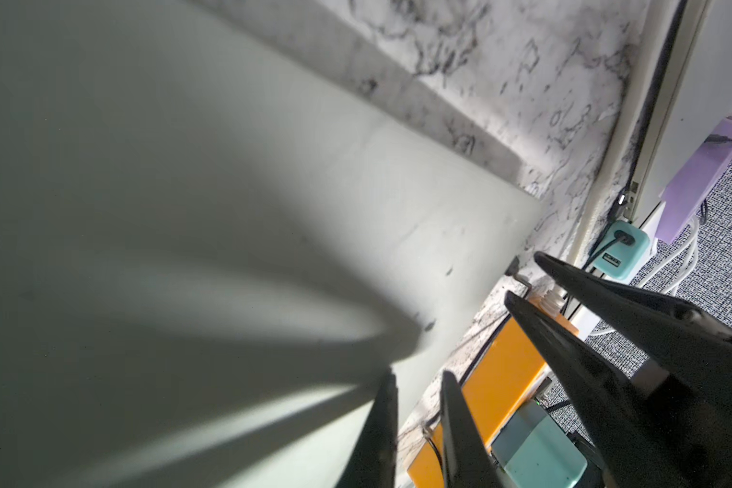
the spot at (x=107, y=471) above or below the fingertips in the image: below
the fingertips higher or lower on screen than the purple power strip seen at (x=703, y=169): lower
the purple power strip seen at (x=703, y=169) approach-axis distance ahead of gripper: 223 millimeters
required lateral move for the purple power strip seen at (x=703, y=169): right
